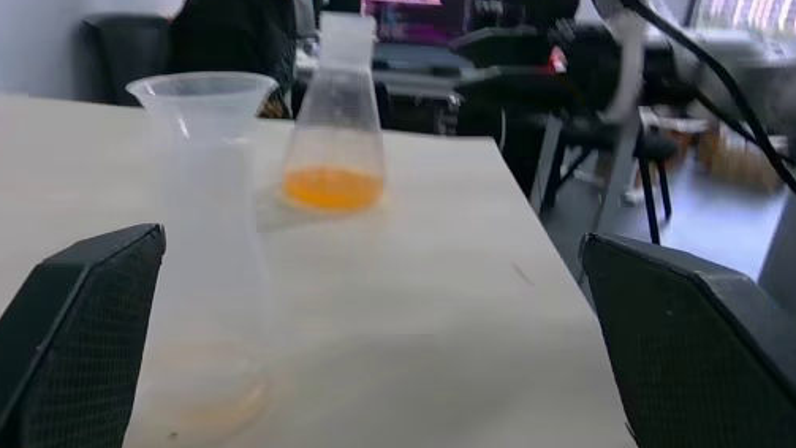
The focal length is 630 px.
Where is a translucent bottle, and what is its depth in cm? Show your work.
Location: (334, 168)
Opposite edges: (333, 13), (333, 211)
Size in the image = 211 - 13 = 198 px
Real size ~ 15.9 cm
Depth = focal length * real size / size in the image = 630 * 15.9 / 198 = 50.6 cm
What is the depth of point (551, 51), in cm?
39.4
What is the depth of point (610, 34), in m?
0.37
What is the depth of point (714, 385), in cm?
6.8
